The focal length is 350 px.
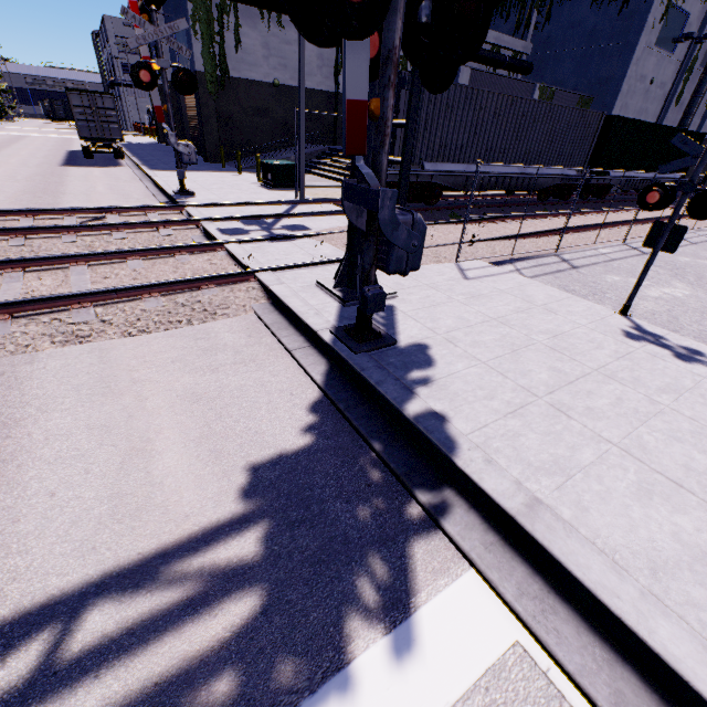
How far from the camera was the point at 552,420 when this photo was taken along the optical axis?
12.3ft

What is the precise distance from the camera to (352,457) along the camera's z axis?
345 centimetres

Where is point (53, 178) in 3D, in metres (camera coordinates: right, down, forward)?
(-13.39, -7.82, 15.78)

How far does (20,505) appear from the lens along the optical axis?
2.79 meters

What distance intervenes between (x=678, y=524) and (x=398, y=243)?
3.51 m

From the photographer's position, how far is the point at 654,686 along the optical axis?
2064mm

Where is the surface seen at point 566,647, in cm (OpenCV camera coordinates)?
(132, 183, 219)

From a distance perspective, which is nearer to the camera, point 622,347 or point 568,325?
point 622,347

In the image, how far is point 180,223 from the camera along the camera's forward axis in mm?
9578

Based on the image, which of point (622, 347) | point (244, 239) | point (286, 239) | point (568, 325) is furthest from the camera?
point (286, 239)

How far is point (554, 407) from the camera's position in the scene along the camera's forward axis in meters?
3.93

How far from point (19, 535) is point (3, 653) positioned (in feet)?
2.68

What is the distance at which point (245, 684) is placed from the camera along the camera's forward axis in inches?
78.6

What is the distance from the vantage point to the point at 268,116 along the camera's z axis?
25.0 metres

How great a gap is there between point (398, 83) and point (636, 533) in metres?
5.60

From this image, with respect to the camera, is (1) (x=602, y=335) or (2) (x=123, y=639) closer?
(2) (x=123, y=639)

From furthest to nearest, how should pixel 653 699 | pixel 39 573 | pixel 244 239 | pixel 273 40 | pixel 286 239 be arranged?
pixel 273 40 > pixel 286 239 > pixel 244 239 > pixel 39 573 > pixel 653 699

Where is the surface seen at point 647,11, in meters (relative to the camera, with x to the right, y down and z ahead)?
(21.46, -24.92, 25.77)

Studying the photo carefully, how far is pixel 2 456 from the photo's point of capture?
124 inches

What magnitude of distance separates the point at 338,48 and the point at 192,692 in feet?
108

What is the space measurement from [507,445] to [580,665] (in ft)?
5.24

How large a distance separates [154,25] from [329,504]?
14.9 m

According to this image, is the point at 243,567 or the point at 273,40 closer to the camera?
the point at 243,567
